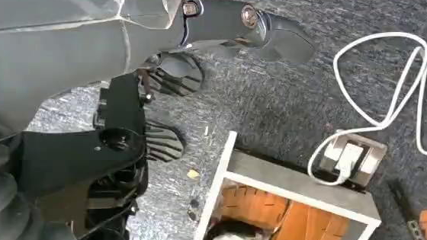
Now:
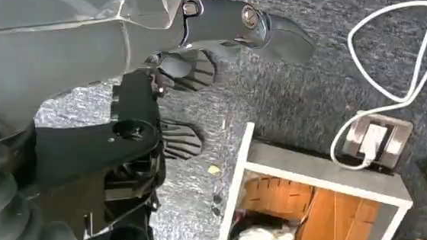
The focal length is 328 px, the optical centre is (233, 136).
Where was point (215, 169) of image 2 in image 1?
[194, 173]
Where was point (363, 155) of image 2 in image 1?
[338, 171]
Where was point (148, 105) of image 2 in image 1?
[135, 112]
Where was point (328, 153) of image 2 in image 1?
[305, 167]
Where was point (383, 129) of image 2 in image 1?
[359, 149]
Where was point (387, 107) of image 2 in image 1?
[365, 128]
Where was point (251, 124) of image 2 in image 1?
[233, 133]
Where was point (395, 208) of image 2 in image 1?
[364, 225]
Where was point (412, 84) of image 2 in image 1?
[390, 109]
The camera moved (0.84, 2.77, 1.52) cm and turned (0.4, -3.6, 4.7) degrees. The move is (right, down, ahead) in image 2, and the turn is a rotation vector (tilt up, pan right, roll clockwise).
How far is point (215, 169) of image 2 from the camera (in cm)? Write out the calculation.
In image 1: (194, 173)
Lens distortion: small
Corrected for the turn = (194, 173) rotated by (-0.4, 3.6, -4.7) degrees = (218, 177)
Disparity in y = 177 − 169 = 8 px, too small to triangulate
Depth ≈ 96.4 cm
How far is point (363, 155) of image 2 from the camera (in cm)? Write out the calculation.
In image 1: (338, 171)
Lens distortion: small
Corrected for the turn = (338, 171) rotated by (-0.4, 3.6, -4.7) degrees = (364, 164)
Disparity in y = 164 − 155 = 9 px, too small to triangulate
Depth ≈ 83.5 cm
